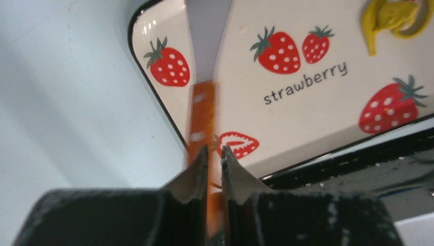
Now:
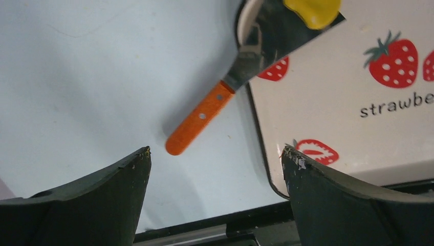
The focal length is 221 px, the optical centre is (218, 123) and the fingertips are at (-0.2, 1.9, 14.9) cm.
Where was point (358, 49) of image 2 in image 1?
[244, 46]
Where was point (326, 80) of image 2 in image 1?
[227, 76]
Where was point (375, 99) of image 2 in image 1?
[273, 86]
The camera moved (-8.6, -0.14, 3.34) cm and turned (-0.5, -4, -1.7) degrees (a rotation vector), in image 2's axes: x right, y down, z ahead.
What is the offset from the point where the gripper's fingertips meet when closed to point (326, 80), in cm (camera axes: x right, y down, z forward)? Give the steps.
In image 1: (227, 76)
Lens distortion: small
Corrected for the turn = (227, 76) rotated by (0.5, 4, 1.7) degrees = (244, 74)
Shift in x = 244 - 326 = -82 px
Pixels from centre = 244 - 218 = 26 px
Depth = (focal length * move right - pixels from centre * move ahead) / shift = (221 * (-8.6) - 26 * 3.34) / (-82) = (-1900.6 - 86.84) / (-82) = -1987.44 / (-82) = 24.2 cm
Right of the camera = (x - centre x) * depth / focal length = (326 - 218) * 24.2 / 221 = 11.8 cm
Down from the camera = (y - centre y) * depth / focal length = (80 - 123) * 24.2 / 221 = -4.7 cm
Offset = (right, down, depth) - fingertips = (11.8, -4.7, 24.2) - (-0.2, 1.9, 14.9) = (12.0, -6.6, 9.3) cm
Would the fingertips close on that exact spot? no
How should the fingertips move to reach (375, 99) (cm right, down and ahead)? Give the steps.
In image 1: (273, 86)
Lens distortion: small
Corrected for the turn = (273, 86) rotated by (0.5, 4, 1.7) degrees = (291, 85)
Shift in x = 291 - 375 = -84 px
Pixels from centre = 291 - 218 = 73 px
Depth = (focal length * move right - pixels from centre * move ahead) / shift = (221 * (-8.6) - 73 * 3.34) / (-84) = (-1900.6 - 243.82) / (-84) = -2144.42 / (-84) = 25.5 cm
Right of the camera ~ 18.3 cm
Down from the camera ~ -2.8 cm
Offset = (right, down, depth) - fingertips = (18.3, -2.8, 25.5) - (-0.2, 1.9, 14.9) = (18.5, -4.7, 10.6) cm
Would the fingertips close on that exact spot? no
